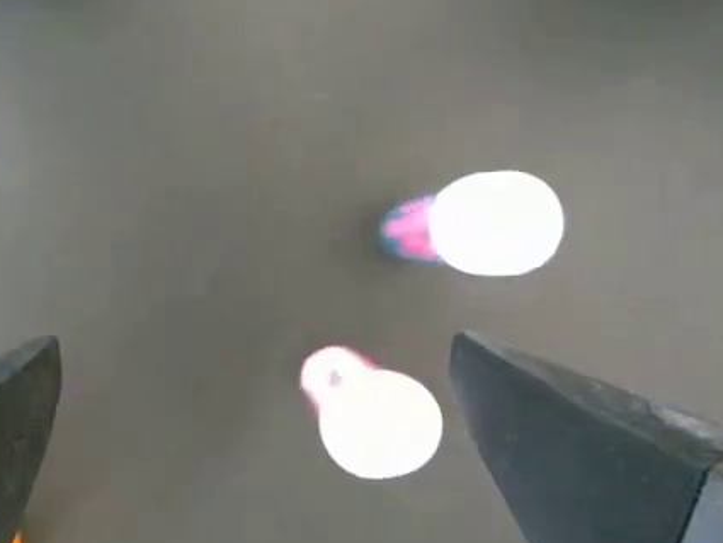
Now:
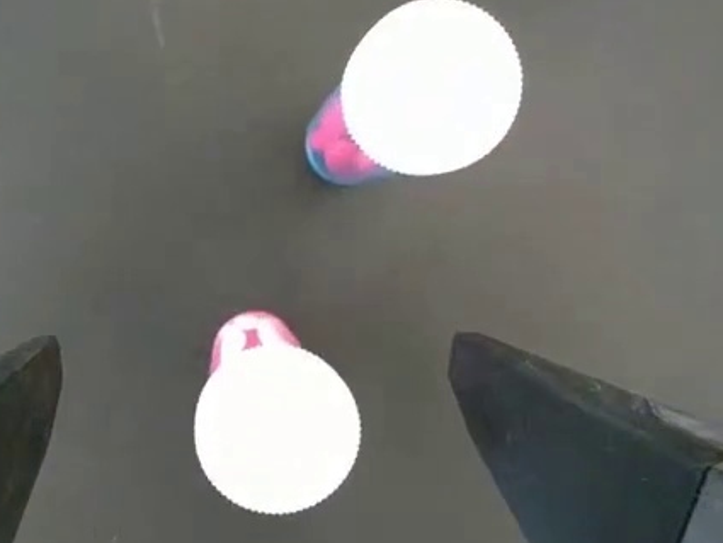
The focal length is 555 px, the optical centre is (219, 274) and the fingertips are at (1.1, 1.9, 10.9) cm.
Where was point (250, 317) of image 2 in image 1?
[330, 353]
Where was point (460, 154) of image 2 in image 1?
[508, 265]
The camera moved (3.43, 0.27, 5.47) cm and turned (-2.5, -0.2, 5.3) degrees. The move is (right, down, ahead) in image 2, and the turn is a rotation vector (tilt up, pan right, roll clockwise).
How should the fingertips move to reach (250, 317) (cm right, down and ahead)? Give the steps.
In image 1: (330, 353)
Lens distortion: small
With the camera's turn undone = (330, 353) rotated by (2.5, 0.2, -5.3) degrees = (337, 318)
Disparity in x = 337 - 250 = 87 px
Pixels from centre = 337 - 219 = 118 px
Depth = (focal length × move right - pixels from centre × move ahead) / disparity = (555 × 3.43 - 118 × 5.47) / 87 = (1903.65 - 645.46) / 87 = 1258.19 / 87 = 14.5 cm
Right of the camera = (x - centre x) × depth / focal length = (250 - 219) × 14.5 / 555 = 0.8 cm
Down from the camera = (y - centre y) × depth / focal length = (317 - 274) × 14.5 / 555 = 1.1 cm
Offset = (right, down, depth) - fingertips = (0.8, 1.1, 14.5) - (1.1, 1.9, 10.9) = (-0.3, -0.8, 3.6) cm
Between the fingers? no
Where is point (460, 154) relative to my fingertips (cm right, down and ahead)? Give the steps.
In image 1: (508, 265)
Lens distortion: small
With the camera's turn undone = (508, 265) rotated by (2.5, 0.2, -5.3) degrees = (508, 214)
Disparity in y = 214 - 154 = 60 px
Pixels from centre = 214 - 274 = -60 px
Depth = (focal length × move down - pixels from centre × move ahead) / disparity = (555 × 0.27 - (-60) × 5.47) / 60 = (149.85 - (-328.2)) / 60 = 478.05 / 60 = 8.0 cm
Right of the camera = (x - centre x) × depth / focal length = (460 - 219) × 8.0 / 555 = 3.5 cm
Down from the camera = (y - centre y) × depth / focal length = (154 - 274) × 8.0 / 555 = -1.7 cm
Offset = (right, down, depth) - fingertips = (3.5, -1.7, 8.0) - (1.1, 1.9, 10.9) = (2.4, -3.6, -2.9) cm
Between the fingers? no
